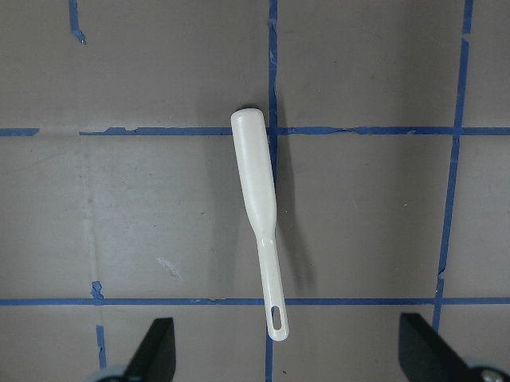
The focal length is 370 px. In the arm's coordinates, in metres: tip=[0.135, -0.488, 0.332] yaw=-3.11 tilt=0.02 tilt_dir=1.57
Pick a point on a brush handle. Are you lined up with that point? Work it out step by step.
Brush handle: at (249, 126)
Spot straight below the gripper: (267, 207)
Error right in the picture ≈ -0.020 m
Error up in the picture ≈ 0.097 m
Picture right, in the arm's axes = (cos(yaw), sin(yaw)) = (cos(-3.11), sin(-3.11)) = (-1.000, -0.032)
Picture up, in the arm's axes = (-sin(yaw), cos(yaw)) = (0.032, -1.000)
Move = error right * picture right + error up * picture up = -0.020 * (-1.000, -0.032) + 0.097 * (0.032, -1.000) = (0.023, -0.096) m
Target = tip + move = (0.135, -0.488) + (0.023, -0.096) = (0.158, -0.584) m
Length of the move = sqrt(0.023^2 + (-0.096)^2) = 0.099 m
Lined up (within 0.02 m)? 0.099 >= 0.02, so no
